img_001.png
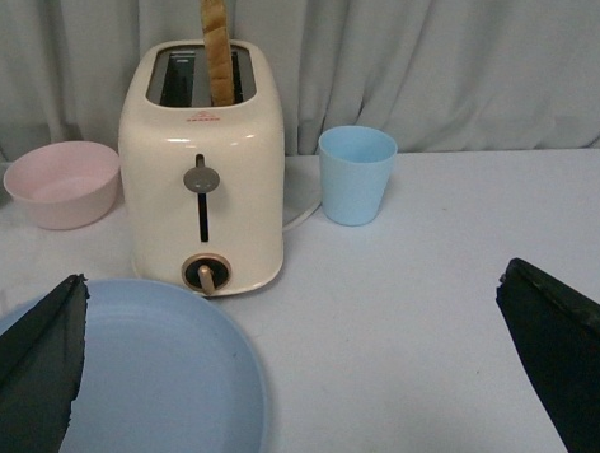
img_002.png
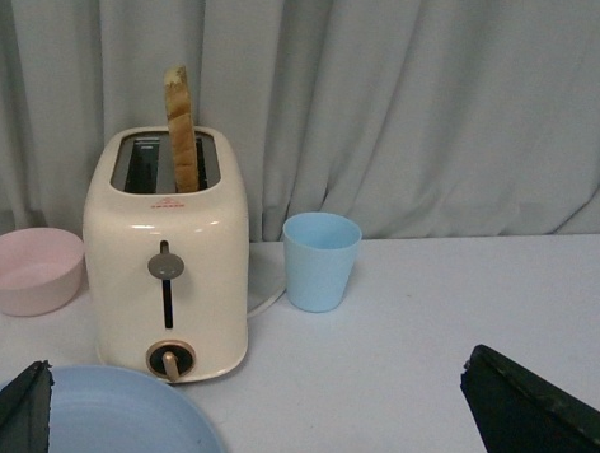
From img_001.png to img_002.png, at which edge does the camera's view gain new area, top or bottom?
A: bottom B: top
B: top

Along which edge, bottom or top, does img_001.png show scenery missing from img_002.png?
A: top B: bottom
B: bottom

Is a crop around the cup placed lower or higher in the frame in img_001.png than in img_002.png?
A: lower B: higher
B: higher

